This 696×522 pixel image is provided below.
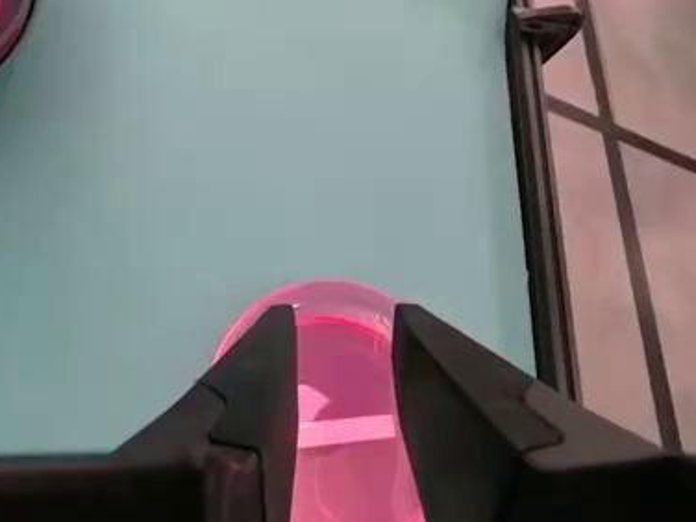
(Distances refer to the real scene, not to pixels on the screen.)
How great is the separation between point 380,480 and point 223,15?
0.309 meters

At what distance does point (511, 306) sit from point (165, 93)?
0.261 meters

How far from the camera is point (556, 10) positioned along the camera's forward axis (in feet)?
1.769

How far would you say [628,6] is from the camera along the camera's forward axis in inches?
103.51

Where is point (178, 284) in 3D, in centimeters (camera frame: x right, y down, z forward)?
(-9.0, 1.2, 31.3)

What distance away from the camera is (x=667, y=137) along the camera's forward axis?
2.300m

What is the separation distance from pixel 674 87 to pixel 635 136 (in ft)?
1.542

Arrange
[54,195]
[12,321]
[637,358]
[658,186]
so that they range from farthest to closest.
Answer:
1. [658,186]
2. [637,358]
3. [54,195]
4. [12,321]

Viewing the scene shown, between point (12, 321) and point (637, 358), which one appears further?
point (637, 358)

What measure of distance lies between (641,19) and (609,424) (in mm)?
2996

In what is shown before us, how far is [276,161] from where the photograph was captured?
37.4 centimetres

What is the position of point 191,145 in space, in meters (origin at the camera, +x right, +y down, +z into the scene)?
(-0.093, -0.069, 0.349)

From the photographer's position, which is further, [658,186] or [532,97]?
[658,186]

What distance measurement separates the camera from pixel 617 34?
2.479 m

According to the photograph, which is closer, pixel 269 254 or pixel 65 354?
pixel 65 354

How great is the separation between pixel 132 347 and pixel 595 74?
7.583ft

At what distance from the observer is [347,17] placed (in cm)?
45.5

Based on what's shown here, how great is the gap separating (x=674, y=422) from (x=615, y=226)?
0.578 metres

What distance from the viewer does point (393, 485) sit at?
12.91 inches

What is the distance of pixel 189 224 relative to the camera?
0.330 metres

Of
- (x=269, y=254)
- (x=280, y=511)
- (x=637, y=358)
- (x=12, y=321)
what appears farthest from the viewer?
(x=637, y=358)

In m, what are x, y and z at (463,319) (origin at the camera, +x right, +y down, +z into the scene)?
(0.071, 0.036, 0.394)

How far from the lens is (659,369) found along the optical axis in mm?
1739
